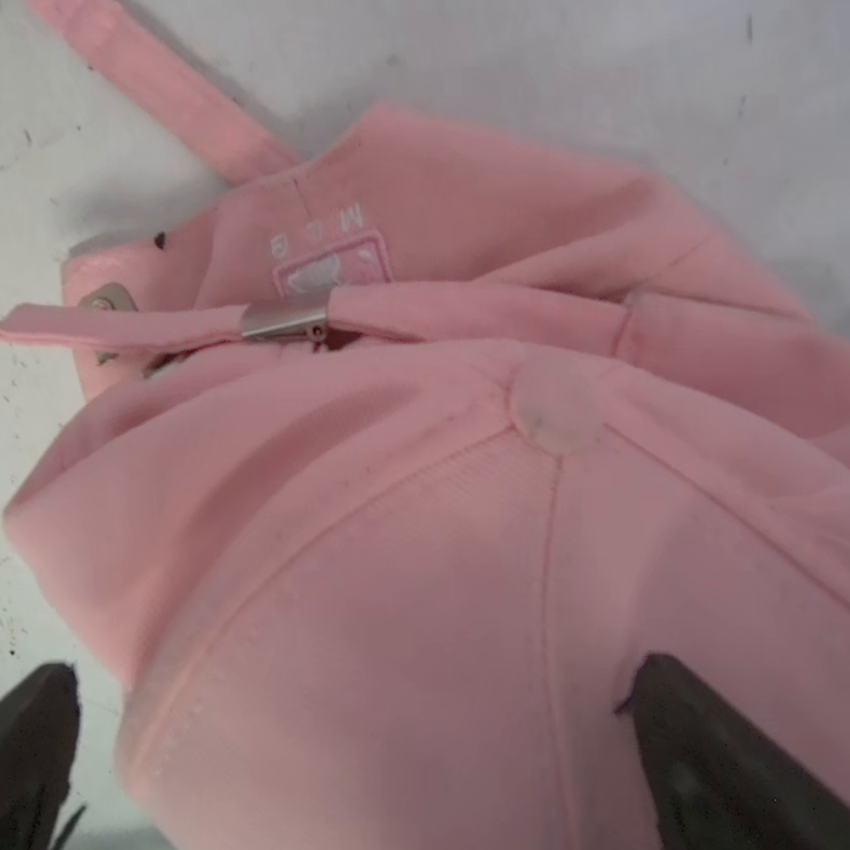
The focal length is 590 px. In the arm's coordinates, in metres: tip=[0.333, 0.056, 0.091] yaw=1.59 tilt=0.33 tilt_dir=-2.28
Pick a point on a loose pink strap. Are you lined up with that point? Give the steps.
Loose pink strap: pixel (80, 15)
Spot straight below the gripper: (418, 480)
Offset right in the picture ≈ -0.093 m
Offset up in the picture ≈ 0.115 m
Picture right, in the arm's axes = (cos(yaw), sin(yaw)) = (cos(1.59), sin(1.59)) = (-0.019, 1.000)
Picture up, in the arm's axes = (-sin(yaw), cos(yaw)) = (-1.000, -0.019)
Move = offset right × picture right + offset up × picture up = -0.093 × (-0.019, 1.000) + 0.115 × (-1.000, -0.019) = (-0.113, -0.095) m
Target = tip + move = (0.333, 0.056) + (-0.113, -0.095) = (0.220, -0.039) m
Distance to move = √((-0.113)² + (-0.095)²) = 0.148 m
Lined up (within 0.02 m)? 0.148 ≥ 0.02, so no
